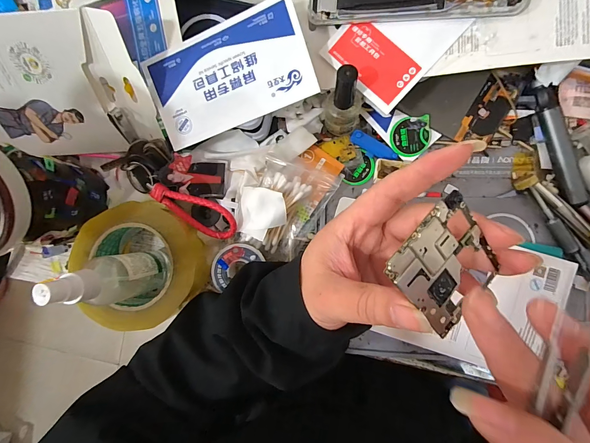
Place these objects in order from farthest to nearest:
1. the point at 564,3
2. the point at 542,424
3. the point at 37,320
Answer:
the point at 37,320
the point at 564,3
the point at 542,424

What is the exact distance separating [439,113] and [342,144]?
9.6cm

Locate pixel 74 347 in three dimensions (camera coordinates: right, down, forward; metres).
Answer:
(-0.975, 0.556, 1.321)

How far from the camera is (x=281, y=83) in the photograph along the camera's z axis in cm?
25.0

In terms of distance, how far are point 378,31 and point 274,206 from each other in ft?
0.571

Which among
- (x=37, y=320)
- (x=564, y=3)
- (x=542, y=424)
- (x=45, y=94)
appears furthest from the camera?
(x=37, y=320)

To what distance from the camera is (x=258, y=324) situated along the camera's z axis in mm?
219

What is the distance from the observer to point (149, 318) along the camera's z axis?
0.277 m

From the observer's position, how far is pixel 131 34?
0.876 feet

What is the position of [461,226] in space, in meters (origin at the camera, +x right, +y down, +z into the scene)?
(0.084, 0.003, 0.150)

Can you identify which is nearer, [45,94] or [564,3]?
[564,3]

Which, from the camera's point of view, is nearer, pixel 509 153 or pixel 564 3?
pixel 564 3

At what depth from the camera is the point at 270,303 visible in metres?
0.221

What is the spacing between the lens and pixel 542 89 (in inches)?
10.78

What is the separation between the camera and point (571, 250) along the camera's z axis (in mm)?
284

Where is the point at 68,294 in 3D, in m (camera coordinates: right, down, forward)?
(-0.151, 0.049, 0.200)

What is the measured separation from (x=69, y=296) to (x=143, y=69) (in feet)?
0.656

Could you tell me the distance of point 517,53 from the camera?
0.772 ft

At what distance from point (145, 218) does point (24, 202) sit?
86mm

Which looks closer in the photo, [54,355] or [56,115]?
[56,115]

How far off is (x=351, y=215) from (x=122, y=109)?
240mm

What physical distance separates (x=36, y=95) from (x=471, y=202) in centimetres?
42.9

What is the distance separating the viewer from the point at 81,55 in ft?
0.821
